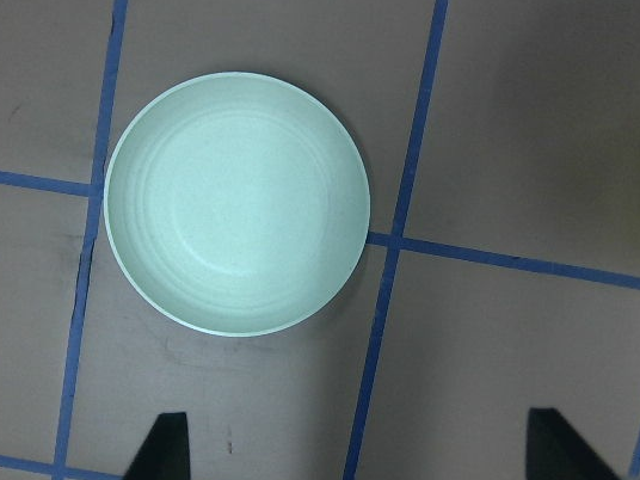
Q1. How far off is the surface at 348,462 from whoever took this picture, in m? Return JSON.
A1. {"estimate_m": 0.477}

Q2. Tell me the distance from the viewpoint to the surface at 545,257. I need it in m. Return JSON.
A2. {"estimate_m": 0.455}

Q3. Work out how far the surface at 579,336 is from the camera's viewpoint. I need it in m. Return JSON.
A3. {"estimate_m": 0.466}

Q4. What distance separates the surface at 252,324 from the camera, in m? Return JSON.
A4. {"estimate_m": 0.438}

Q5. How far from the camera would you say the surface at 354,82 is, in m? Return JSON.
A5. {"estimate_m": 0.430}

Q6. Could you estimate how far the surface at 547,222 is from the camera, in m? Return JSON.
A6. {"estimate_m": 0.451}

